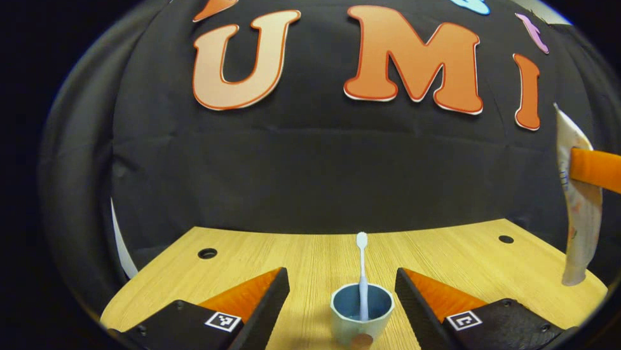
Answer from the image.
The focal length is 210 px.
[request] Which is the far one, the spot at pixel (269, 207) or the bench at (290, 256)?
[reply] The spot at pixel (269, 207) sits farther back.
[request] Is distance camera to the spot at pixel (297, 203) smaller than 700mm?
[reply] Yes.
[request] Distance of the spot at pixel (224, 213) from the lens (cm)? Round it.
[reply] The spot at pixel (224, 213) sits about 59cm away.
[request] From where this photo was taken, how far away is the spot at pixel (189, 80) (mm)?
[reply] 471mm.
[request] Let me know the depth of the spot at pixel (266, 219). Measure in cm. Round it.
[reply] It's about 58cm away.
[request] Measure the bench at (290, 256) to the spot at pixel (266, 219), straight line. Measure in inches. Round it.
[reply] approx 6in
